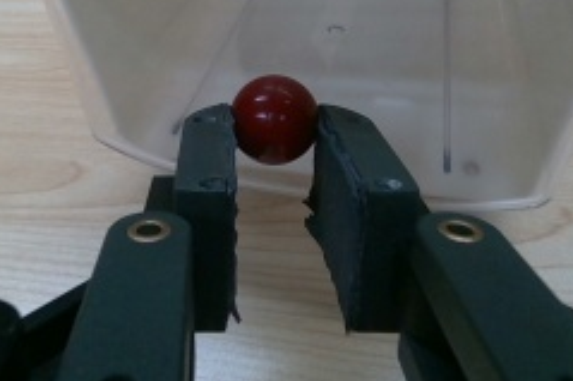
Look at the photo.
Find the depth of the red ball knob at pixel (272, 104).
It's about 103 mm away.

Tell me the width of the red ball knob at pixel (272, 104) in the real world.
16 mm wide.

